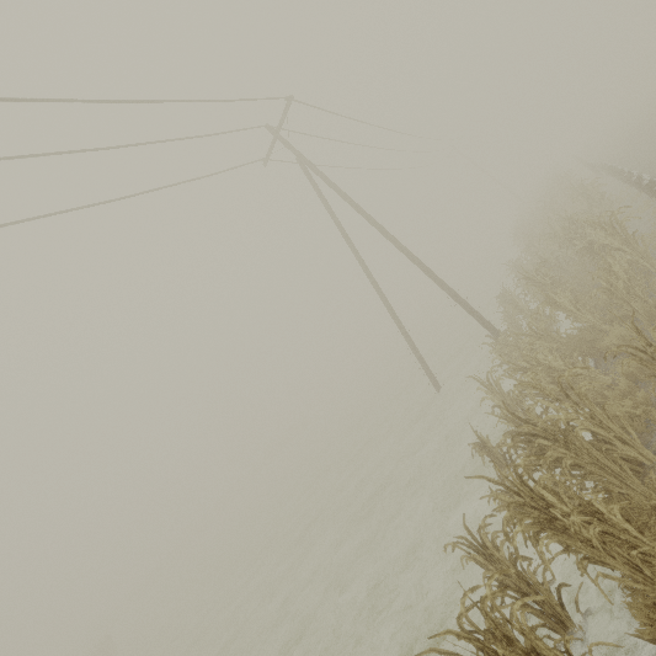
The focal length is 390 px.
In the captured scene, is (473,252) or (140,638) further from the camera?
(473,252)

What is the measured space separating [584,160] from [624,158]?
1183 centimetres

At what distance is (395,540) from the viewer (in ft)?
35.4

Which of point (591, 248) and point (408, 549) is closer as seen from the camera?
point (408, 549)

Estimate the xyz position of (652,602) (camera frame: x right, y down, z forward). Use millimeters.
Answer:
(3025, 2561, 3622)

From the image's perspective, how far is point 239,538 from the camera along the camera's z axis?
1214 inches

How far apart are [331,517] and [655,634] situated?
47.7ft

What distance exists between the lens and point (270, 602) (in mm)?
14526

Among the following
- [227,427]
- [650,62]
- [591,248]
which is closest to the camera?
[591,248]

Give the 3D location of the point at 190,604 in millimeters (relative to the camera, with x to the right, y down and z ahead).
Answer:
(-9019, 18172, 25060)

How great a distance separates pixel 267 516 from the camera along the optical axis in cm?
2874

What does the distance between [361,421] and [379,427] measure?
6.98m

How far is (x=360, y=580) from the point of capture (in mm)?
10615

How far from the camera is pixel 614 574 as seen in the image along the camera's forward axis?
5.14 metres

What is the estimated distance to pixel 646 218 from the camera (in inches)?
506

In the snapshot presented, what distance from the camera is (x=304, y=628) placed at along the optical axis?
10928mm

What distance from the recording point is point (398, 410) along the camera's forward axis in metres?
22.7

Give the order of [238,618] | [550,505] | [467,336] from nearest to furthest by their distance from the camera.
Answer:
[550,505] → [238,618] → [467,336]

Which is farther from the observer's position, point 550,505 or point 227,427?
point 227,427
